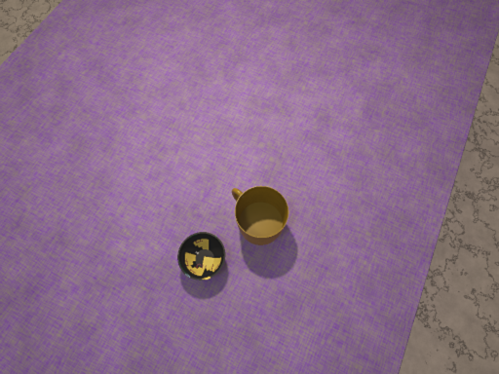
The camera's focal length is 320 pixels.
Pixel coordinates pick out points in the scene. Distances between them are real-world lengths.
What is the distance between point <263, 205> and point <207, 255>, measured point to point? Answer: 15 cm
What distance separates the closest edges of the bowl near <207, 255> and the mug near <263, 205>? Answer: 4 cm
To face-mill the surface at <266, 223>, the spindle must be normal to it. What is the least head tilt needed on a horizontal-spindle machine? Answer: 90 deg
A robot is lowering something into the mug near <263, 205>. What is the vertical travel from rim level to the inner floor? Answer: 8 cm
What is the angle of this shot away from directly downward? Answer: 21 deg
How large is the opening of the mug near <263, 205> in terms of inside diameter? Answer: 9 cm
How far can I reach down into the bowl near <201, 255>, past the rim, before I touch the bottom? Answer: 4 cm
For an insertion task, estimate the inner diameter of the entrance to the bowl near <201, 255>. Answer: 8 cm
